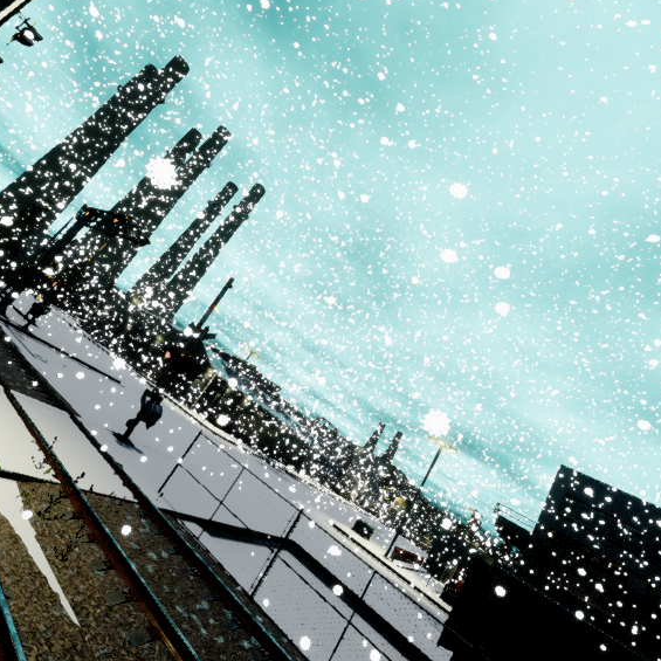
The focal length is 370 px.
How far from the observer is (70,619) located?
4400 mm

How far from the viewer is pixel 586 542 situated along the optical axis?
31.5m

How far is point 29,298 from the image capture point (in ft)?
189

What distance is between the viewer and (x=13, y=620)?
3.74m

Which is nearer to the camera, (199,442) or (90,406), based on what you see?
(90,406)

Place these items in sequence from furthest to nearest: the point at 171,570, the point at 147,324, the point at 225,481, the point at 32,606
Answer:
1. the point at 147,324
2. the point at 225,481
3. the point at 171,570
4. the point at 32,606

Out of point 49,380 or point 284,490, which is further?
point 284,490

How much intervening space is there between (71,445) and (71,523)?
408 cm

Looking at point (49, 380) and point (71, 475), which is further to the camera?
point (49, 380)

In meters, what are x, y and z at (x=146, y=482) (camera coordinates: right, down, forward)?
(-5.36, 4.43, 10.45)

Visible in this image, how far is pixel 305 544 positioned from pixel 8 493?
40.9 feet

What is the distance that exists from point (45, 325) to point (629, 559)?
172 feet

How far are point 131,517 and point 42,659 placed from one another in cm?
459

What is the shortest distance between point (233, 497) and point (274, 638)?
9317 millimetres

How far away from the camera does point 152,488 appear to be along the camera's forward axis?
10283mm

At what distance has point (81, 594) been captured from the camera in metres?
4.85

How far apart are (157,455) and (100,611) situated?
1012cm

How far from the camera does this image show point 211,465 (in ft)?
69.0

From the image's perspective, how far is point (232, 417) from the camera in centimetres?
5159

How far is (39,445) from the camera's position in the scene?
26.9 ft

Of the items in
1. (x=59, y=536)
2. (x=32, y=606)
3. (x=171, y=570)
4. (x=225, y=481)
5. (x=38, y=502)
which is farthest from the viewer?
(x=225, y=481)

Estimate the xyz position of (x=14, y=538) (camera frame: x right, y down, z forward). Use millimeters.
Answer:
(-4588, 3023, 5091)

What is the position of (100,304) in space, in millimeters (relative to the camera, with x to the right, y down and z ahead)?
(-42053, -4513, 66062)
